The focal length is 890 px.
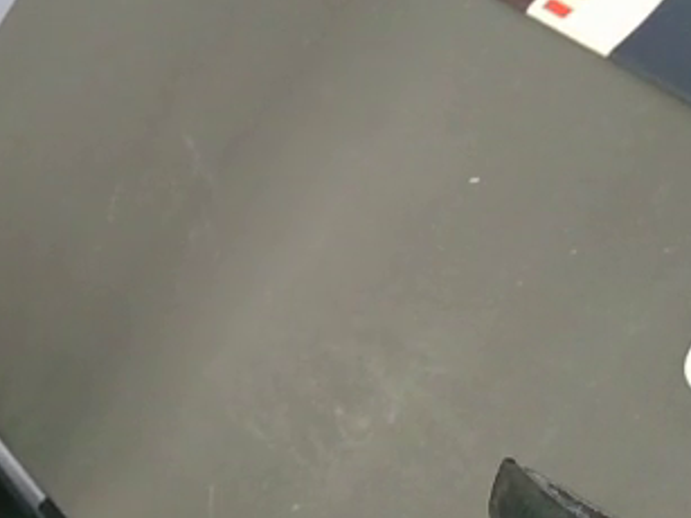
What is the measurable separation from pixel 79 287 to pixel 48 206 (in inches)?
2.82

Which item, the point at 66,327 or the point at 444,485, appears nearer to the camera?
the point at 444,485

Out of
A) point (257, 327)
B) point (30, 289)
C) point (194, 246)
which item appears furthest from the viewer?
point (30, 289)

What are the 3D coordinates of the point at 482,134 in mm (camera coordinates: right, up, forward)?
(67, 61, 460)

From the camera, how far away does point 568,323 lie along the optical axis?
0.410 metres

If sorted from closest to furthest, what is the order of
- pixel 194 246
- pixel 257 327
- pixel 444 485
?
pixel 444 485, pixel 257 327, pixel 194 246

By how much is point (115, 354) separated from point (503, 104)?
0.844 feet

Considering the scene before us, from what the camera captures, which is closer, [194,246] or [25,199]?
[194,246]

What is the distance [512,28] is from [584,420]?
204 millimetres

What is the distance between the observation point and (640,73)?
0.435 m

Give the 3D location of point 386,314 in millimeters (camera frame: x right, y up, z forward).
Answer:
(20, -28, 449)

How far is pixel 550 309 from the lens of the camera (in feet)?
1.362

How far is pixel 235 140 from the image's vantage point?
1.733 feet

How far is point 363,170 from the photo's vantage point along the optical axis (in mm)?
484

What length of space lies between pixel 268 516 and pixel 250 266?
13.9 centimetres

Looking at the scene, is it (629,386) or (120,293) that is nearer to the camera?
(629,386)

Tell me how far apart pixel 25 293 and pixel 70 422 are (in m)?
0.101

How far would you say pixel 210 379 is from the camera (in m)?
0.480

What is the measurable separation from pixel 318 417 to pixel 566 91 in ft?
0.654

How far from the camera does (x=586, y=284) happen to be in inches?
16.24

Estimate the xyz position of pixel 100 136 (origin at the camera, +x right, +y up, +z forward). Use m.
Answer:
(-0.162, 0.080, 0.580)

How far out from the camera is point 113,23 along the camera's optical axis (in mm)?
609

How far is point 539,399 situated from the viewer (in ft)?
1.321
